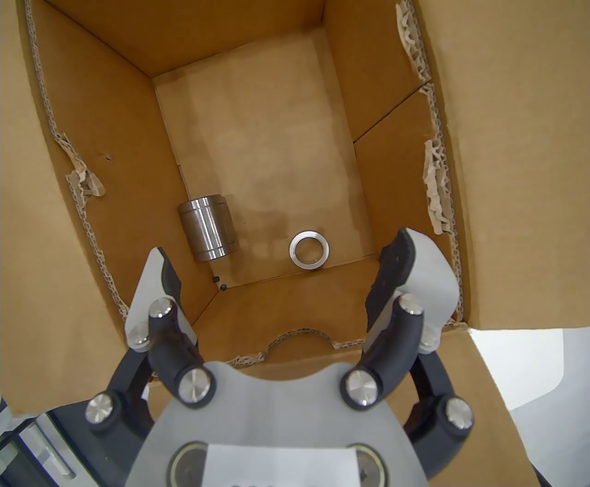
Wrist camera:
(1) Planning a pinch grasp on the short metal cylinder located at (x=205, y=217): how wide is it? (in inches) No need to be exact.
Solution: 2 inches.
(2) Estimate the distance between the camera and the box. (in inches) No need to be exact.
Solution: 10 inches.
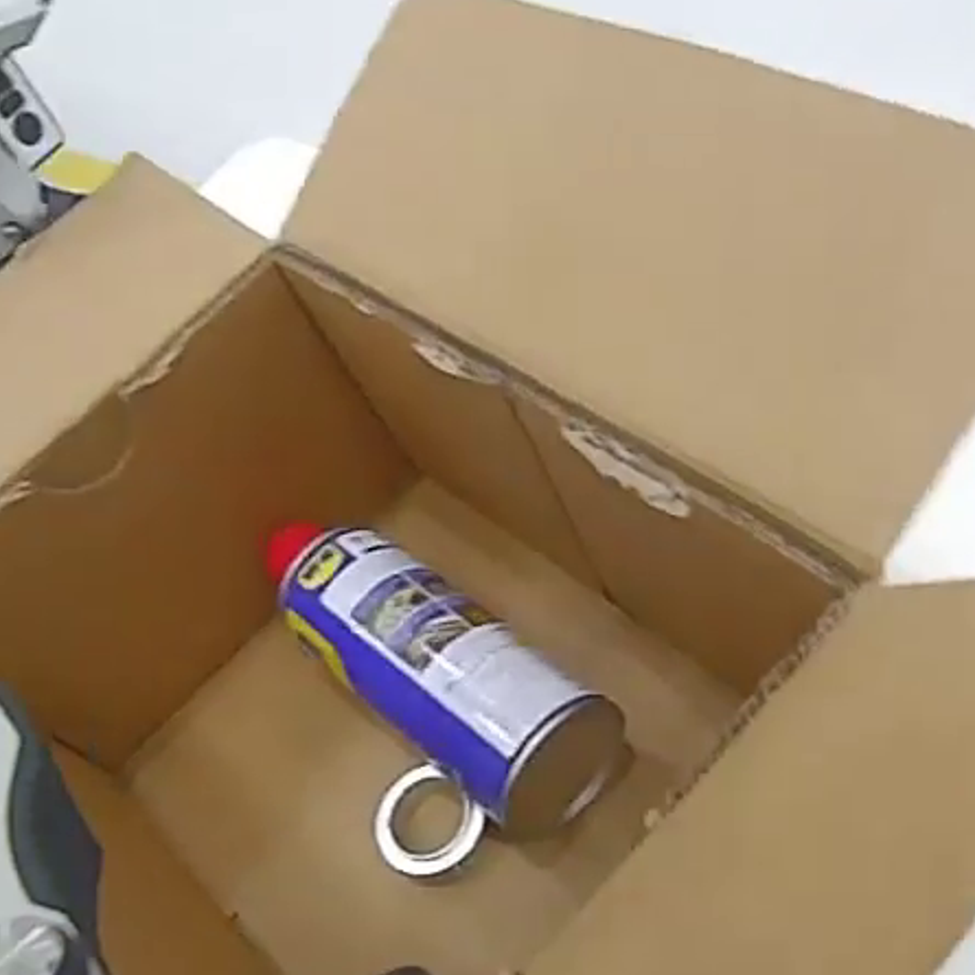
(3) Planning a pinch grasp on the can located at (x=518, y=735): how wide is it? (in inches) No need to be exact.
Solution: 2 inches.
(4) Estimate the distance between the camera and the can located at (x=518, y=735). (in inches) No need to be exact.
Solution: 15 inches.
